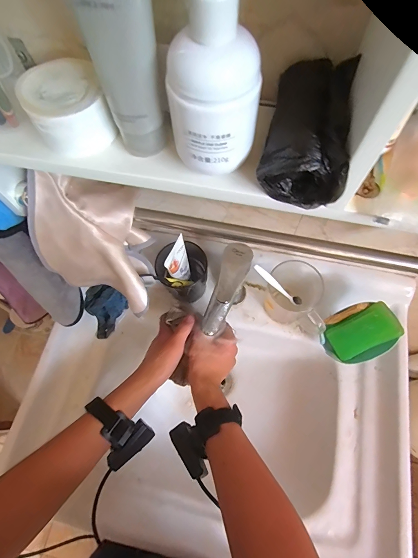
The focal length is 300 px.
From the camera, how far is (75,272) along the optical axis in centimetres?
40.5

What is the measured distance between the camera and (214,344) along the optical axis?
0.469 m

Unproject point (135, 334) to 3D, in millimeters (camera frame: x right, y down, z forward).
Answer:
(-141, 106, 578)

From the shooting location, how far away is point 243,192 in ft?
0.794

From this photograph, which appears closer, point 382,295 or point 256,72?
point 256,72

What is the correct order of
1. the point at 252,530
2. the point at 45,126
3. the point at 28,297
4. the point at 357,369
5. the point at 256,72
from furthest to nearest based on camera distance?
the point at 28,297
the point at 357,369
the point at 252,530
the point at 45,126
the point at 256,72

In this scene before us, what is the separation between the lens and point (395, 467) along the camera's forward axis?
43.6cm

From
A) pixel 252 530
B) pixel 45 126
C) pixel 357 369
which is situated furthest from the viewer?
pixel 357 369

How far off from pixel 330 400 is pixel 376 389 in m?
0.080

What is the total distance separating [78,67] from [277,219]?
0.301 meters

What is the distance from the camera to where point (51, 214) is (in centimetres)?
32.3

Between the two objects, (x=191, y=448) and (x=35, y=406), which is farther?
(x=35, y=406)

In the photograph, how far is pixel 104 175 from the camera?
10.25 inches

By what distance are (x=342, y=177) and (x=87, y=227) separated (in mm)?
251

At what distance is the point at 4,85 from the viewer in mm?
235

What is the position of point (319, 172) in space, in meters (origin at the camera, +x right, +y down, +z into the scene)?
(0.075, -0.071, 0.203)

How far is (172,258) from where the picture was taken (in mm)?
436

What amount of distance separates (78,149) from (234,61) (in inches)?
5.73

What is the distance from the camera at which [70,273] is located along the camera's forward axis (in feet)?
1.336

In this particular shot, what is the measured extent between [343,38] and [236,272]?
0.265 meters

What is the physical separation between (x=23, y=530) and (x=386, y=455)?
0.482 meters

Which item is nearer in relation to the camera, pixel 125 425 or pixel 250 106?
pixel 250 106

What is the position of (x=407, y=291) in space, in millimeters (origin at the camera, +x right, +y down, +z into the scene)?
(336, 21, 512)
